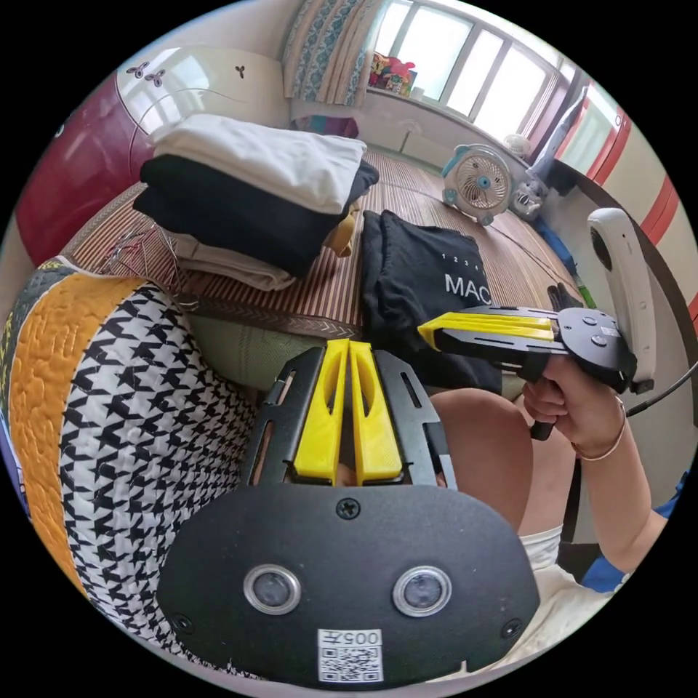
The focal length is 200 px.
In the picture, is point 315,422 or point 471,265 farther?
point 471,265

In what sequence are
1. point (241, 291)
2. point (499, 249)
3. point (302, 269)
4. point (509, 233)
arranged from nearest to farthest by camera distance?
1. point (302, 269)
2. point (241, 291)
3. point (499, 249)
4. point (509, 233)

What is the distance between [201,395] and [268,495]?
22.5 centimetres

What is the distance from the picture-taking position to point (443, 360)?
0.992 ft

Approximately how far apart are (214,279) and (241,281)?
5.0 cm

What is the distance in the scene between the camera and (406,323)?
0.943ft

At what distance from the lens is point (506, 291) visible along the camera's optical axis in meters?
0.470

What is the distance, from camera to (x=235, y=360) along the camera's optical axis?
267 mm

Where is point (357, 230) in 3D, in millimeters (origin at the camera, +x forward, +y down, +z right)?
(417, -276, 13)

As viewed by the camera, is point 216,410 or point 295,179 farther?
point 216,410

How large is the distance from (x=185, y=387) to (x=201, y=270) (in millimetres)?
224

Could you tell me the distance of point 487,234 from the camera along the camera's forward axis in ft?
2.098

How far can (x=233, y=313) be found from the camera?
0.267m

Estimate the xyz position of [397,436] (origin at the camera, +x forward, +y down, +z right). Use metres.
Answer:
(0.072, 0.032, 0.017)

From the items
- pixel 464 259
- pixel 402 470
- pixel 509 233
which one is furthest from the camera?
pixel 509 233

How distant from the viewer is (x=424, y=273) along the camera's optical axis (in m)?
0.355

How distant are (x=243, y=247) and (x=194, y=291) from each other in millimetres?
144

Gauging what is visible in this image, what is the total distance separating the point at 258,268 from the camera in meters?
0.251

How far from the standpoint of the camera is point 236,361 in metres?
0.268

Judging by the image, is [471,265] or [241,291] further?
[471,265]

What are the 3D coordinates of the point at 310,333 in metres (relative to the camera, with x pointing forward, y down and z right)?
(0.288, -0.026, -0.059)

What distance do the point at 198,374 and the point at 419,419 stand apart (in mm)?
248

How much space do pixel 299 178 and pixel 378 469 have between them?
26.6 centimetres
